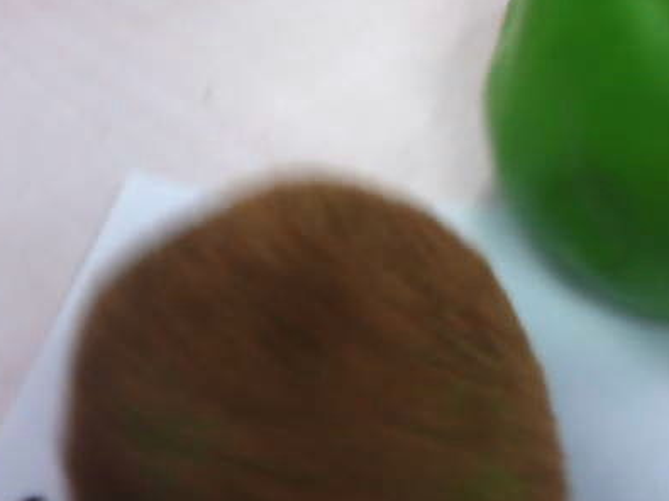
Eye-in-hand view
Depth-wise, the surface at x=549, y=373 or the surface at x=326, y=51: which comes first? surface at x=549, y=373
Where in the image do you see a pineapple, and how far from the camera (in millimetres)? Not in view.
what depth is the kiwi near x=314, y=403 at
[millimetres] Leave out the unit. 89
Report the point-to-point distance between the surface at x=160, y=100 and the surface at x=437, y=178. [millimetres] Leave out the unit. 61
